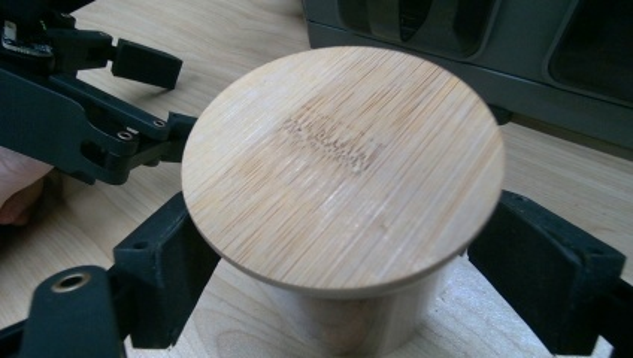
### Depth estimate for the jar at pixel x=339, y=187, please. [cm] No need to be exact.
About 6 cm

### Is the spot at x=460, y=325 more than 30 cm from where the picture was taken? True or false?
False

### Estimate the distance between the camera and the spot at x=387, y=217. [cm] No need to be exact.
About 6 cm

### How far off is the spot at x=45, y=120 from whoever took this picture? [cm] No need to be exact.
About 11 cm

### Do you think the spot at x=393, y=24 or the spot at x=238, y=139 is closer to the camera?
The spot at x=238, y=139

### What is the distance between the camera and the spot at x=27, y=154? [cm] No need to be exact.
About 12 cm

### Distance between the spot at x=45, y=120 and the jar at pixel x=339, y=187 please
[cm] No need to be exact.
About 12 cm

